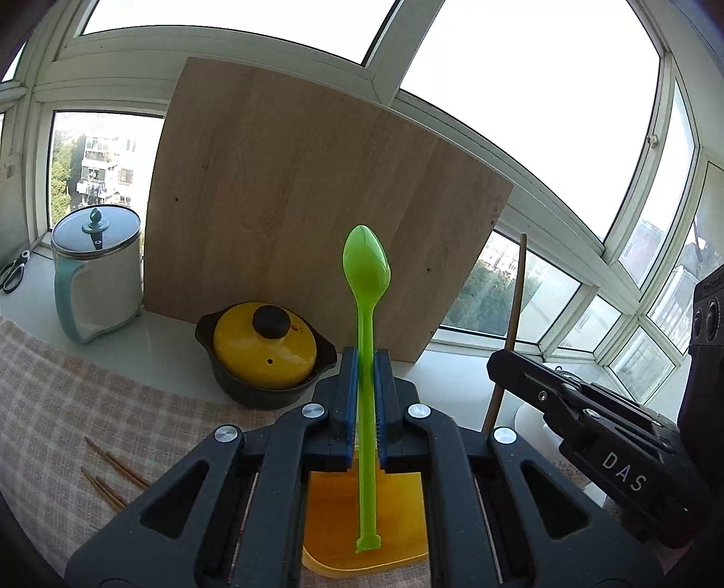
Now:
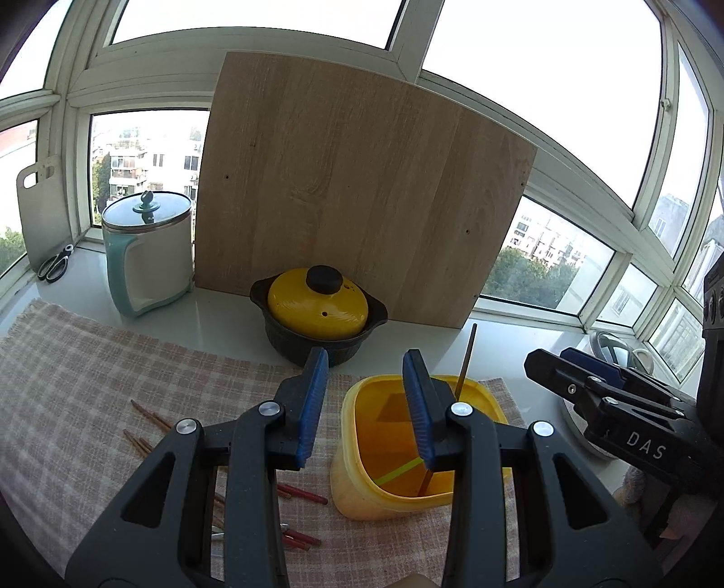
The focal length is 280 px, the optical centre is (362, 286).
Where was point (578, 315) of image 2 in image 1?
[538, 344]
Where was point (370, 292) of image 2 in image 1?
[320, 331]
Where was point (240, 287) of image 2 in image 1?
[190, 314]
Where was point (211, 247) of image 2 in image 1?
[160, 271]
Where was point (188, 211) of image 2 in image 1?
[137, 233]
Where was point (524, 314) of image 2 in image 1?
[483, 344]
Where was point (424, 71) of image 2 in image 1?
[401, 92]
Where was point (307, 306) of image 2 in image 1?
[252, 351]
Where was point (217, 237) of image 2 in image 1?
[166, 262]
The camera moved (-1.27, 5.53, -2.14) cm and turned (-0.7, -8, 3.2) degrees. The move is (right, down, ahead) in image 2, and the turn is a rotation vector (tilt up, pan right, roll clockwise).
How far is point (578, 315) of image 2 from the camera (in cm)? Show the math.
Match in image 1: (538, 344)
Lens distortion: too large to triangulate
Depth by eye ≈ 79.7 cm
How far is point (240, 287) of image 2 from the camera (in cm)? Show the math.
Match in image 1: (190, 314)
Lens distortion: too large to triangulate
Depth by eye ≈ 46.6 cm
